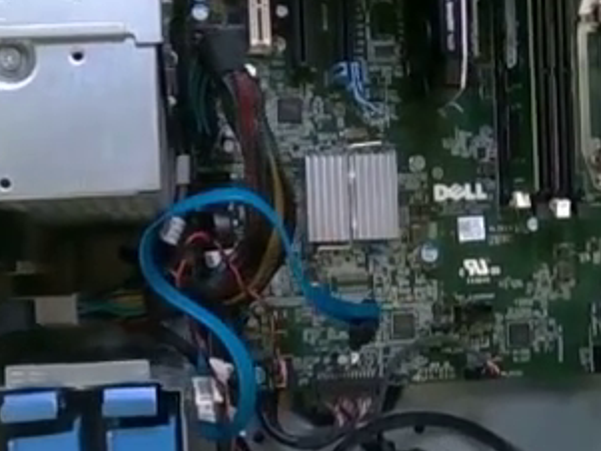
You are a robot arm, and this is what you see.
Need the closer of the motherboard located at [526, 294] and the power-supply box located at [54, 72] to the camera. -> the power-supply box
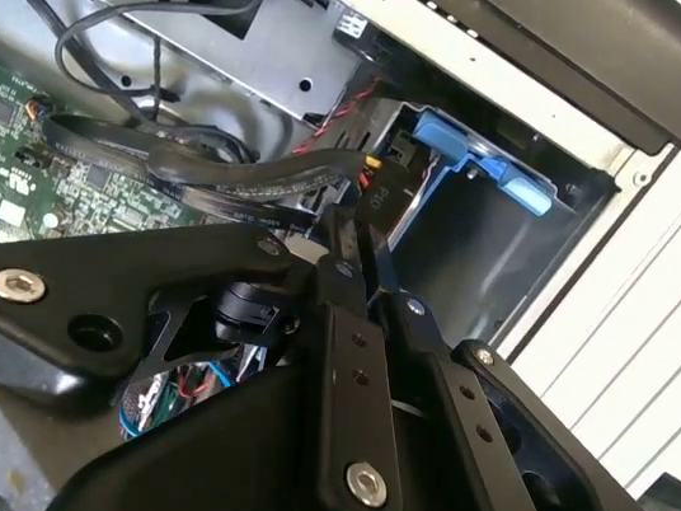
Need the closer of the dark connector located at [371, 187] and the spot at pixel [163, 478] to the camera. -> the spot at pixel [163, 478]
